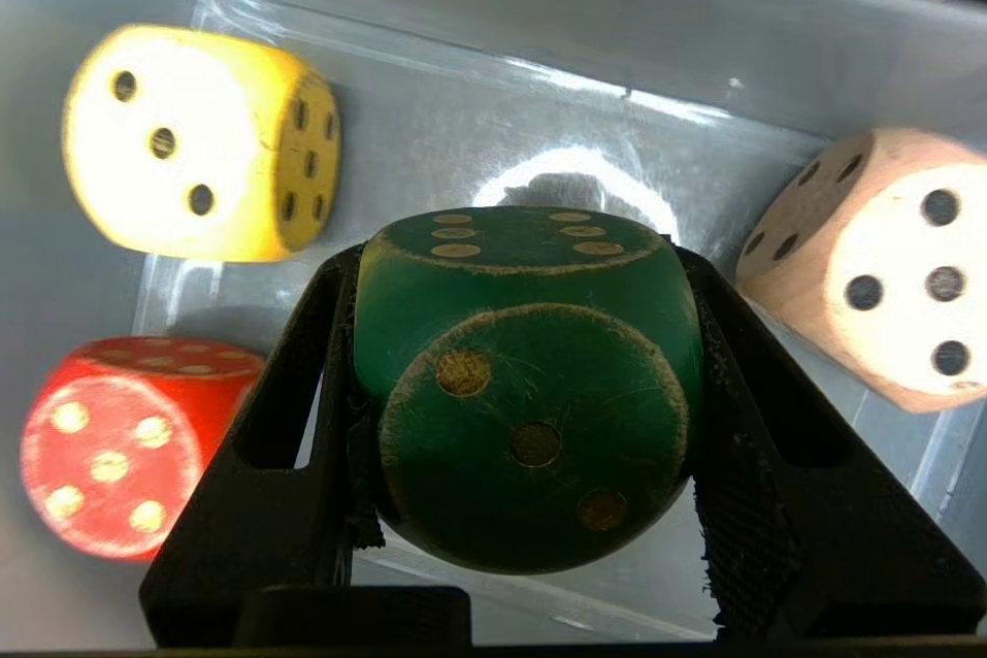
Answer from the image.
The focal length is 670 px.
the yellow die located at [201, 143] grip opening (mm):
67
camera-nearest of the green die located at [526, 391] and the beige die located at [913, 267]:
green die
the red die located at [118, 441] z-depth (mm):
161
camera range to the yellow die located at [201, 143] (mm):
146
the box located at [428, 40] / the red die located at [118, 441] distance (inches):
5
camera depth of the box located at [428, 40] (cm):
18
